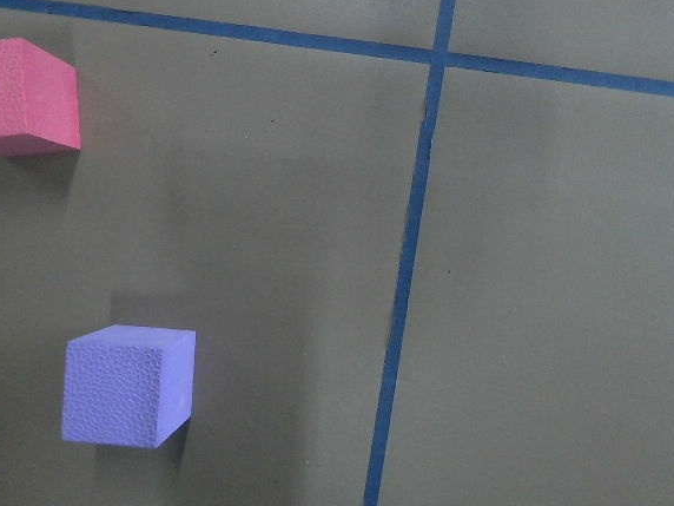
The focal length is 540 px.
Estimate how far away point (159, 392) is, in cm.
32.7
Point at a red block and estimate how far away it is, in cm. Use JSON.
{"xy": [19, 96], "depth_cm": 34.0}
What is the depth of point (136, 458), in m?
0.391
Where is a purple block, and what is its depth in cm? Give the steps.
Pixel: (127, 386)
Endpoints: (64, 382), (192, 391)
Apparent span = sqrt((192 - 64)^2 + (391 - 382)^2) = 128 px
Actual span ≈ 8.3 cm
Distance from the camera = focal length * actual span / apparent span = 540 * 8.3 / 128 = 35.0 cm
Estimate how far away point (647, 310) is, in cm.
37.3
